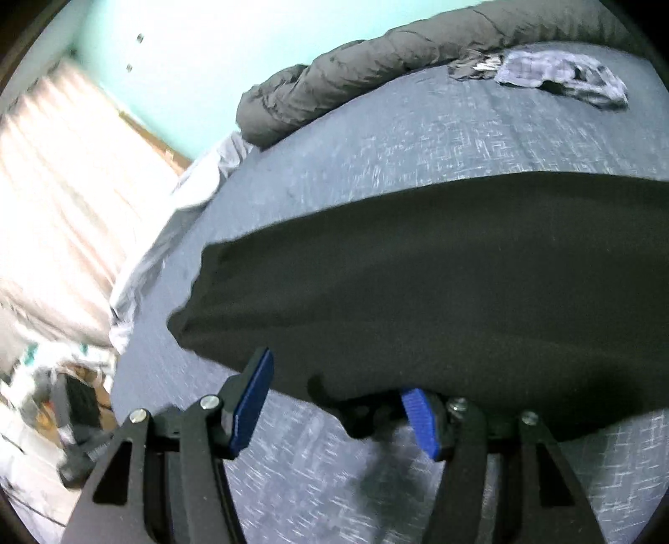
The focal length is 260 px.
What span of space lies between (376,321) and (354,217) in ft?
0.374

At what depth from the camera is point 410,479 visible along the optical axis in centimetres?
11.5

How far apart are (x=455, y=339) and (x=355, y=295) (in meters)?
0.097

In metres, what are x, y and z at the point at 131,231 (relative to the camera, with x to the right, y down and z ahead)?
(-1.172, -0.340, 1.151)

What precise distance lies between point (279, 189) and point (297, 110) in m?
0.425

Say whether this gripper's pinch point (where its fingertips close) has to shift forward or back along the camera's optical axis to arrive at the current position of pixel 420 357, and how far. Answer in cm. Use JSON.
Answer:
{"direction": "back", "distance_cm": 2.3}

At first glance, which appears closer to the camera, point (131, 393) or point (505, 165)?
point (505, 165)

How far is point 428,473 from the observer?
0.365 ft

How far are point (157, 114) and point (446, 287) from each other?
1992 mm

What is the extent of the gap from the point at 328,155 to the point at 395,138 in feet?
0.519

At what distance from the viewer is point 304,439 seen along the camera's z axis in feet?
0.567

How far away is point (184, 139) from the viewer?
1345 mm

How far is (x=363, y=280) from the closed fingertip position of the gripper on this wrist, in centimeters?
8.1

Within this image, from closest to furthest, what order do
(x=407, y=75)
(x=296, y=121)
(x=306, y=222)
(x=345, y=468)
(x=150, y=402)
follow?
(x=345, y=468) → (x=306, y=222) → (x=150, y=402) → (x=407, y=75) → (x=296, y=121)

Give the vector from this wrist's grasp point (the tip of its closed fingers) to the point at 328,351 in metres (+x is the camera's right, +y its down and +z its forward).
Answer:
(-0.003, 0.003, 0.031)

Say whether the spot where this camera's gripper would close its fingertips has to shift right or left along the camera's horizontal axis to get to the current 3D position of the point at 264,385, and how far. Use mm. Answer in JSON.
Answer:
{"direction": "left", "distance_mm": 30}

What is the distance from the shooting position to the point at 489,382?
3.33 inches

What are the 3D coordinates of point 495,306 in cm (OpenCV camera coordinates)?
(9.4, 1.0, 12.8)

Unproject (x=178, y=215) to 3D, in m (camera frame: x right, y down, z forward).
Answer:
(-0.586, -0.280, 0.832)

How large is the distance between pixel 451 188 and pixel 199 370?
34.9 centimetres

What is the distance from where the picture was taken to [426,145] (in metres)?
0.280

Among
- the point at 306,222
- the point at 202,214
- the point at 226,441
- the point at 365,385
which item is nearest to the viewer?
the point at 226,441

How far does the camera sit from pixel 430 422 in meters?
0.073

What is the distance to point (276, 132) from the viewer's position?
2.553ft

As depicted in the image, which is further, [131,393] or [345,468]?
[131,393]

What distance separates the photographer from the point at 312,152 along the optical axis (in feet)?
1.708
